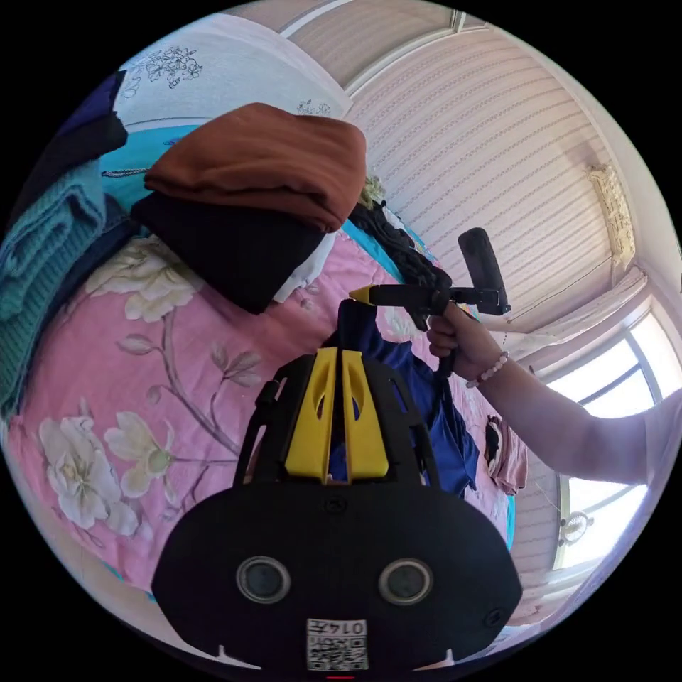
**Do you think the spot at pixel (238, 343) or the spot at pixel (511, 328) is closer to the camera?**
The spot at pixel (238, 343).

**Do you think the spot at pixel (396, 321) or the spot at pixel (396, 464) is closer to the camera?**
The spot at pixel (396, 464).

**Do you think the spot at pixel (428, 364) or the spot at pixel (231, 278) is closer to the camera?**
The spot at pixel (231, 278).

